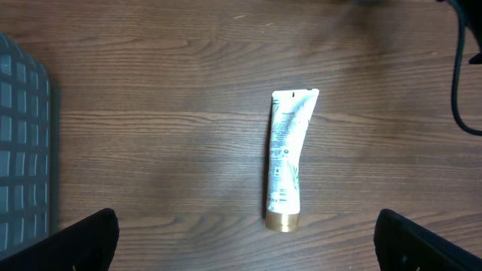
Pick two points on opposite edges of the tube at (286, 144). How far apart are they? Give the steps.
Actual size ≈ 20.9 cm
Edge pixels: (273, 229), (296, 90)
Size in the image = √((296 − 273)² + (229 − 90)²) = 141 px
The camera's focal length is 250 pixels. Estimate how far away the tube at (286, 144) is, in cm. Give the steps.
Depth = focal length × actual size / size in the image = 250 × 20.9 / 141 = 37.1 cm
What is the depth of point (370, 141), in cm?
41.0
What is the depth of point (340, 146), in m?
0.404
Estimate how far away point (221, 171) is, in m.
0.385
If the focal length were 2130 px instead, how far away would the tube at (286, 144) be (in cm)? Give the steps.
Depth = focal length × actual size / size in the image = 2130 × 20.9 / 141 = 315.7 cm
